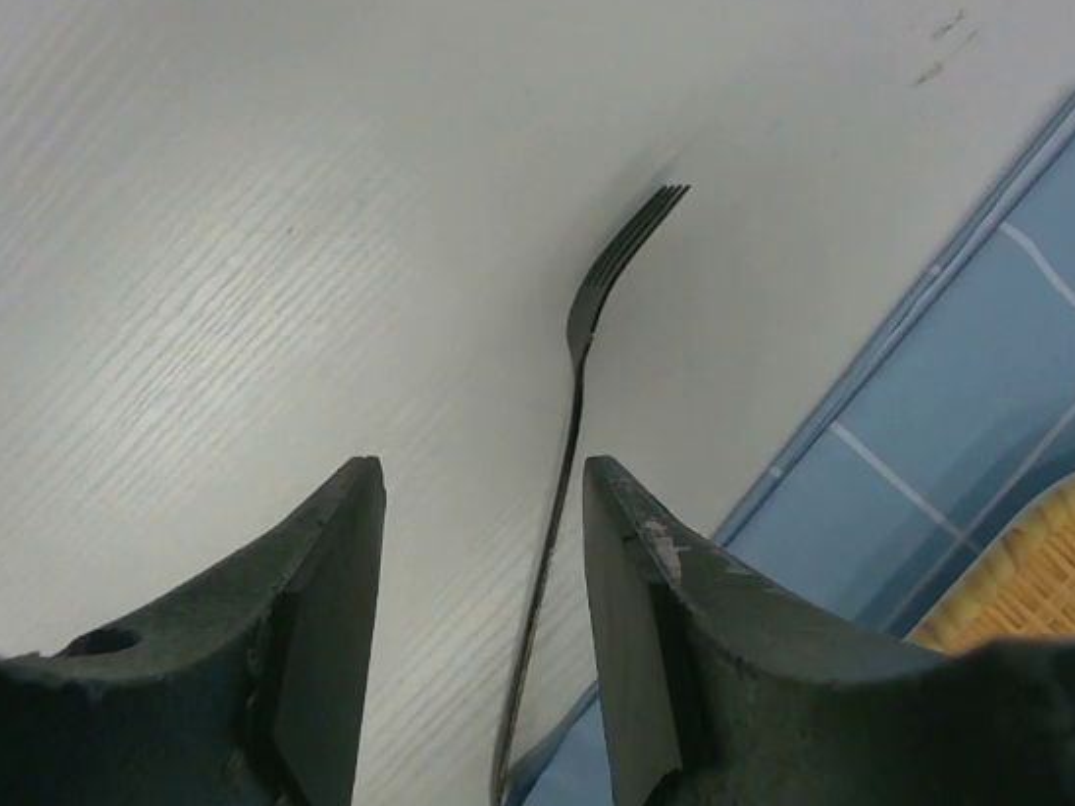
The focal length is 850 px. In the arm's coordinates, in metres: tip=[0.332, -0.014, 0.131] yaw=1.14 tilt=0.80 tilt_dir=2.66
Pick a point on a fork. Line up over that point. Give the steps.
Fork: pixel (589, 304)
Going straight down, the gripper lands at: (461, 396)
Offset right in the image ≈ 0.040 m
Offset up in the image ≈ 0.028 m
Image right, in the arm's axes = (cos(yaw), sin(yaw)) = (cos(1.14), sin(1.14)) = (0.418, 0.909)
Image up, in the arm's axes = (-sin(yaw), cos(yaw)) = (-0.909, 0.418)
Move = offset right × image right + offset up × image up = 0.040 × (0.418, 0.909) + 0.028 × (-0.909, 0.418) = (-0.009, 0.048) m
New position = tip + move = (0.332, -0.014) + (-0.009, 0.048) = (0.323, 0.034) m
Length of the move = √((-0.009)² + 0.048²) = 0.049 m
Lined up before moving (within 0.02 m)? 0.049 ≥ 0.02, so no
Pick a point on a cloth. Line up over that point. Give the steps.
Cloth: pixel (1021, 328)
Going straight down, the gripper lands at: (461, 396)
Offset right in the image ≈ 0.181 m
Offset up in the image ≈ 0.020 m
Image right, in the arm's axes = (cos(yaw), sin(yaw)) = (cos(1.14), sin(1.14)) = (0.418, 0.909)
Image up, in the arm's axes = (-sin(yaw), cos(yaw)) = (-0.909, 0.418)
Move = offset right × image right + offset up × image up = 0.181 × (0.418, 0.909) + 0.020 × (-0.909, 0.418) = (0.057, 0.173) m
New position = tip + move = (0.332, -0.014) + (0.057, 0.173) = (0.389, 0.159) m
Length of the move = √(0.057² + 0.173²) = 0.182 m
Lined up before moving (within 0.02 m)? 0.182 ≥ 0.02, so no
